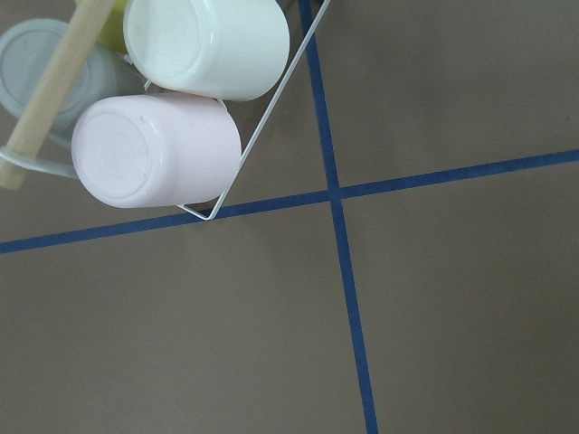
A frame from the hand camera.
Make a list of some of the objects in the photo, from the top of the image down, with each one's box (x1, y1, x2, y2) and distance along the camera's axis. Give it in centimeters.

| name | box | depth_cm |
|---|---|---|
| white mug | [124, 0, 290, 100] | 23.1 |
| white wire mug rack | [0, 0, 331, 221] | 21.1 |
| white mug | [72, 93, 242, 208] | 21.2 |

